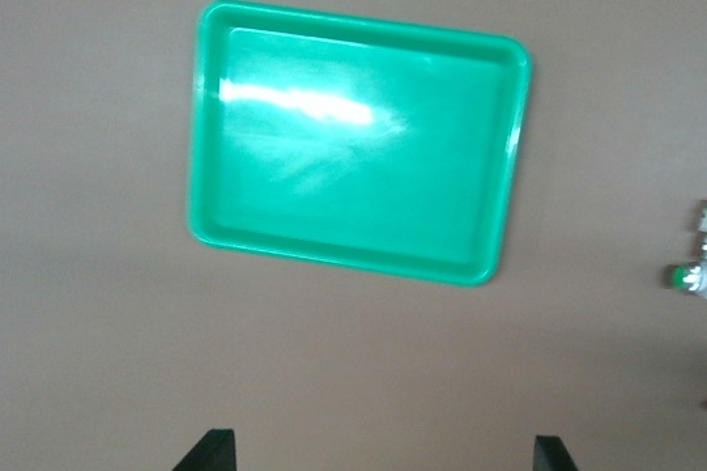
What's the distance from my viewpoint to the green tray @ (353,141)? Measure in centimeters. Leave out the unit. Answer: 54.3
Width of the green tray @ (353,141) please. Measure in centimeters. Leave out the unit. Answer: 33.7
